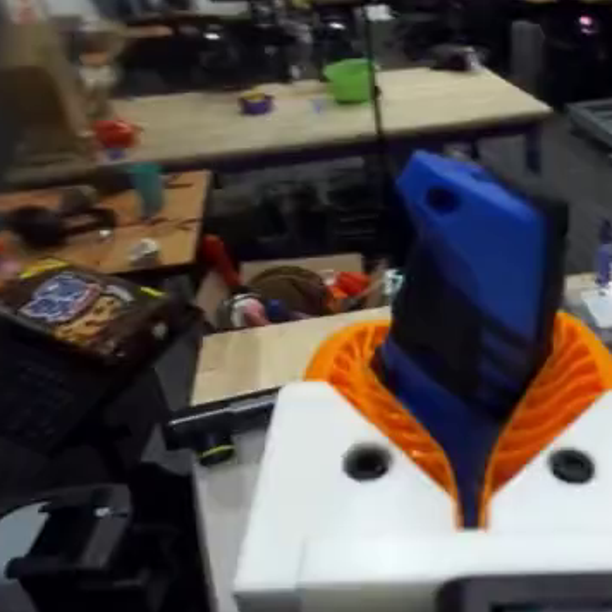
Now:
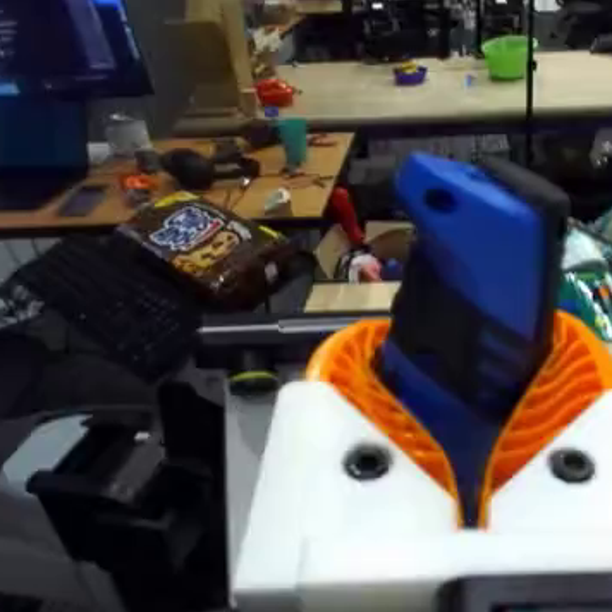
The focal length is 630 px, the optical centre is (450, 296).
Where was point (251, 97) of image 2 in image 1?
[90, 140]
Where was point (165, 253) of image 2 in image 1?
[44, 326]
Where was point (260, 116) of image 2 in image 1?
[104, 160]
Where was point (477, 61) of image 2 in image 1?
[320, 84]
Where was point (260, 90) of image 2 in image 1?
[99, 132]
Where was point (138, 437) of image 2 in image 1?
[99, 513]
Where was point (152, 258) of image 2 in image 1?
[29, 333]
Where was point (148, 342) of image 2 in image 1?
[42, 419]
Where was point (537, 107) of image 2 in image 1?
[386, 128]
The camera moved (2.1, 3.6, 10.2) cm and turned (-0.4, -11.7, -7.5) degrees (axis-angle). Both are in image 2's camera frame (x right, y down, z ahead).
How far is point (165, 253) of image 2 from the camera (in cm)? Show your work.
In image 1: (44, 326)
Lens distortion: small
With the camera's turn undone = (44, 326) rotated by (0.4, 11.7, 7.5) degrees = (207, 279)
Shift in x = 207 - 165 = 42 px
Pixels from centre = 207 - 450 = -243 px
Depth = (focal length · move right - pixels from centre · move ahead) / shift = (630 · 2.1 - (-243) · 10.2) / 42 = (1323 - (-2478.6)) / 42 = 3801.6 / 42 = 90.5 cm
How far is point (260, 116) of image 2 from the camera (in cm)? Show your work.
In image 1: (104, 160)
Lens distortion: small
With the camera's turn undone = (104, 160) rotated by (0.4, 11.7, 7.5) degrees = (274, 134)
Shift in y = 134 - 116 = 18 px
Pixels from centre = 134 - 296 = -162 px
Depth = (focal length · move down - pixels from centre · move ahead) / shift = (630 · 3.6 - (-162) · 10.2) / 18 = (2268 - (-1652.4)) / 18 = 3920.4 / 18 = 217.8 cm
